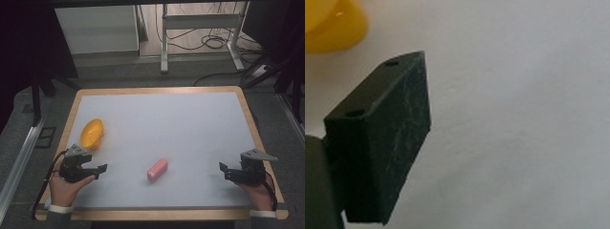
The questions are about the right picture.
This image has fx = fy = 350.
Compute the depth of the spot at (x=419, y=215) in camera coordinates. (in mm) The spot at (x=419, y=215) appears at a camera distance of 149 millimeters.
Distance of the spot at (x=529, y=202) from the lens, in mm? The distance from the camera to the spot at (x=529, y=202) is 148 millimeters.
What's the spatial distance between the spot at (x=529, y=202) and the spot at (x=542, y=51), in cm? The segment joining the spot at (x=529, y=202) and the spot at (x=542, y=51) has a length of 7.5 centimeters.
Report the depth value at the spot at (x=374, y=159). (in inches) In this image, the depth of the spot at (x=374, y=159) is roughly 3.2 inches.
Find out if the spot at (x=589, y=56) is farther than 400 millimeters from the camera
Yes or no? no
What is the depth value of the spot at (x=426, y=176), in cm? The spot at (x=426, y=176) has a depth from the camera of 15.4 centimeters.
